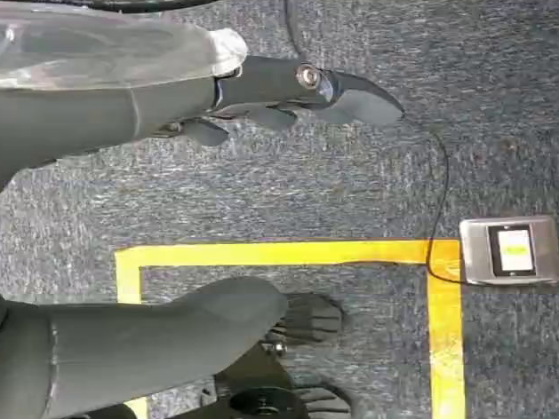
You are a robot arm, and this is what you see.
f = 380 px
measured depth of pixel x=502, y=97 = 43.1 centimeters
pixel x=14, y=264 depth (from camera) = 53.9 centimeters
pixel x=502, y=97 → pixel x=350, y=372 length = 37.4 centimeters
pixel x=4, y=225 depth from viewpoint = 53.9 centimeters
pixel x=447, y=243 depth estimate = 44.8 centimeters
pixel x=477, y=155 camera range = 43.7 centimeters
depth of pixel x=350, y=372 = 46.7 centimeters
